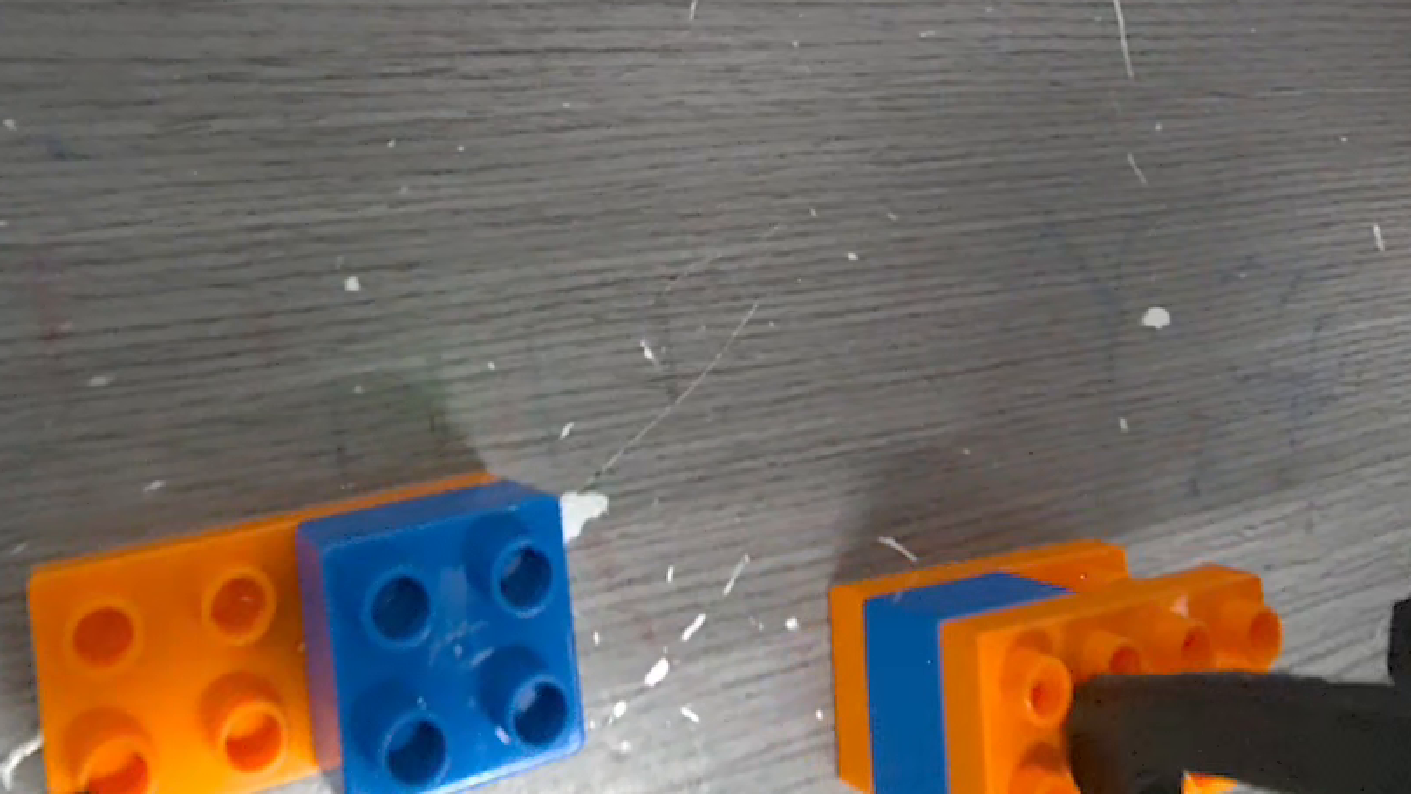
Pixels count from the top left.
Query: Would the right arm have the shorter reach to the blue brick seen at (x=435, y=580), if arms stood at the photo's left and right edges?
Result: no
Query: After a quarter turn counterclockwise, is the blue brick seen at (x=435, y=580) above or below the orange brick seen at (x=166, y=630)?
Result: above
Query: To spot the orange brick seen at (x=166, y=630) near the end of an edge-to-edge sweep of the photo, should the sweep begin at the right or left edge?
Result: right
